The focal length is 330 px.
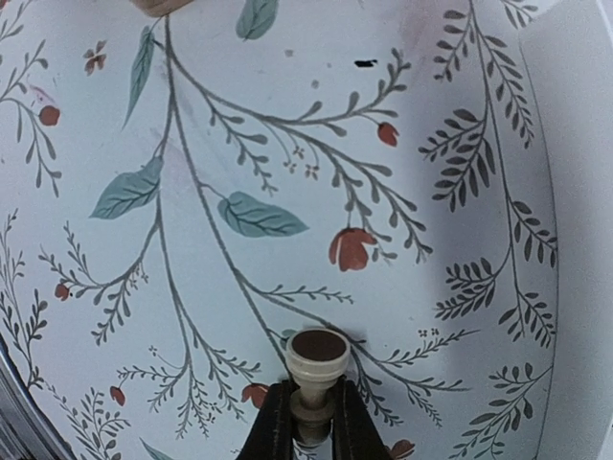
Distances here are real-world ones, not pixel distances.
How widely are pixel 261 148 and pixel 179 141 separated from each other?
0.077ft

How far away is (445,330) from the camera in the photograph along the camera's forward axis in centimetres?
9.1

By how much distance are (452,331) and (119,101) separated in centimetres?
12.3

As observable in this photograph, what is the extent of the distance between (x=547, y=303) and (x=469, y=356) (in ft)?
0.110

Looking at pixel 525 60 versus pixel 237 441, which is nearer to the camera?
pixel 525 60

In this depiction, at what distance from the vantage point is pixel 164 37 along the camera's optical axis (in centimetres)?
7.8

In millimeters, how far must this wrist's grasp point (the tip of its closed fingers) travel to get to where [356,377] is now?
15

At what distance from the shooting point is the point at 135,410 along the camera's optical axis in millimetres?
99

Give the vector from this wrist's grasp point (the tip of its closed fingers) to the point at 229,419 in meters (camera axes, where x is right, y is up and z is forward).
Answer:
(-0.028, -0.014, 0.004)

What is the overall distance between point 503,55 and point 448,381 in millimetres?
106

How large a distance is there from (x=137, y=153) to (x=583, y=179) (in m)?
0.126

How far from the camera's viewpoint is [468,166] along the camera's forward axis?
0.083m

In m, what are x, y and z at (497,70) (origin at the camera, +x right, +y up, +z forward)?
(0.056, 0.047, 0.078)

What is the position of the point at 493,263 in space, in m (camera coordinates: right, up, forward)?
(0.056, -0.011, 0.087)

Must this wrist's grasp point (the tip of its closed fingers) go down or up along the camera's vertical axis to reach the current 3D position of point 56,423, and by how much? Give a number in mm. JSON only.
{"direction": "down", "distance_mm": 40}

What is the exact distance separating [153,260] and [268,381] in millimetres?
51

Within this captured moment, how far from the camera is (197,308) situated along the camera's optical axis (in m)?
0.091

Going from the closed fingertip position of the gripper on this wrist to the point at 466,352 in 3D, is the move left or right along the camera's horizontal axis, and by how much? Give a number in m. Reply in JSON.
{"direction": "right", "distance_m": 0.050}

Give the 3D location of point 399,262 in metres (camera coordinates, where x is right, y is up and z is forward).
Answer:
(0.025, -0.010, 0.088)

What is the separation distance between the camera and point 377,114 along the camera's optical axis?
81 millimetres

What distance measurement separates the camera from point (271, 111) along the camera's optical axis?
0.082m

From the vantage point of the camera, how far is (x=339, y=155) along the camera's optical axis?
0.274ft

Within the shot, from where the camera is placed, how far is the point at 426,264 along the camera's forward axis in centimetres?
8.8

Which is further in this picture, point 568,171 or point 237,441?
point 237,441
